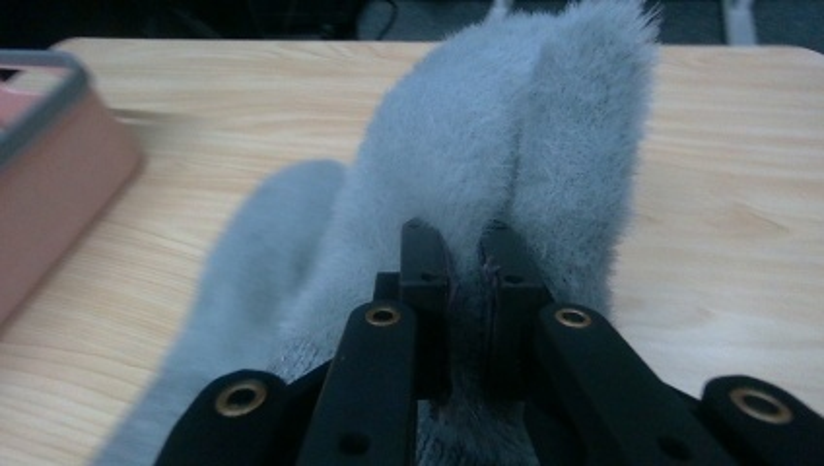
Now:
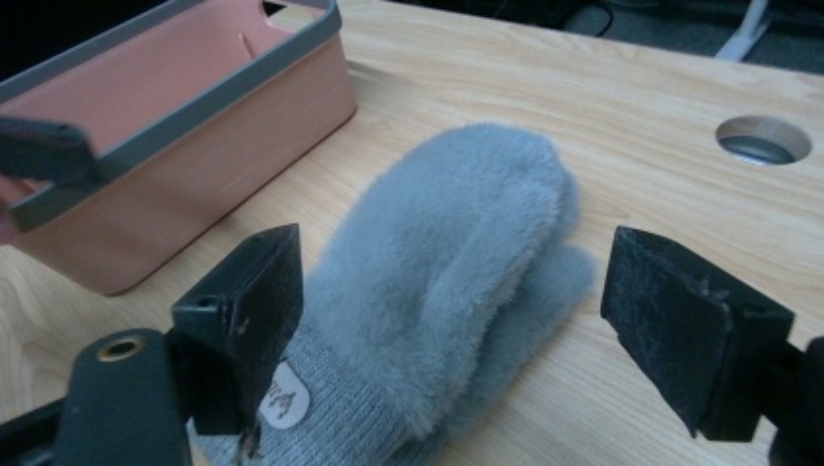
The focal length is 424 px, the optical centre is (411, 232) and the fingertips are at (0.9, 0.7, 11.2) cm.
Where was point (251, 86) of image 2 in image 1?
[3, 166]
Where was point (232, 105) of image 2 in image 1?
out of view
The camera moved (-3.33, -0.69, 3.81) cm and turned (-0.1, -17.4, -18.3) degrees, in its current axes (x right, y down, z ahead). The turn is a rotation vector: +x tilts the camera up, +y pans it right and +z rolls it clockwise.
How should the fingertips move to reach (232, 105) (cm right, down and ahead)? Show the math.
In image 1: out of view, so can't triangulate
Depth ~ 26.9 cm
Right of the camera = (x - centre x) * depth / focal length = (232 - 411) * 26.9 / 424 = -11.4 cm
Down from the camera = (y - centre y) * depth / focal length = (105 - 232) * 26.9 / 424 = -8.1 cm
Offset = (right, down, depth) - fingertips = (-11.4, -8.1, 26.9) - (0.9, 0.7, 11.2) = (-12.3, -8.8, 15.7) cm
Would closing now pinch that exact spot? no
